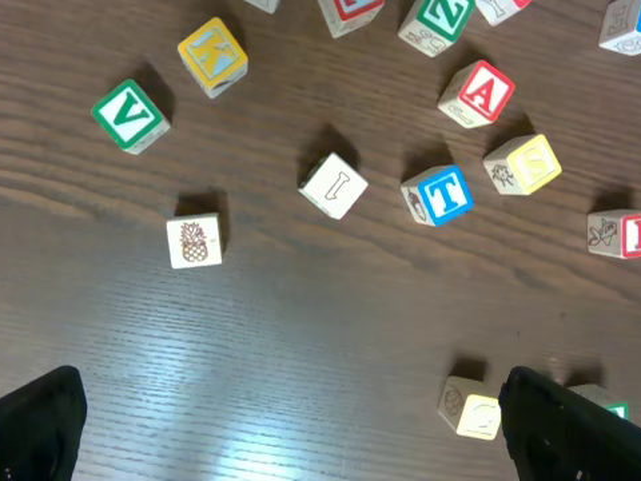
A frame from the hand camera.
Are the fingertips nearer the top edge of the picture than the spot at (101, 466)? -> Yes.
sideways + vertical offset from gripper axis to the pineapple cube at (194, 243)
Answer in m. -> You'd move 0.057 m left and 0.044 m down.
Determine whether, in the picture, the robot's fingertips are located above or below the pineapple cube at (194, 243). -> The robot's fingertips appear below the pineapple cube at (194, 243) in the picture.
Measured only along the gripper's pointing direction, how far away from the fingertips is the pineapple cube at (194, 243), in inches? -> About 6.4 in along the axis.
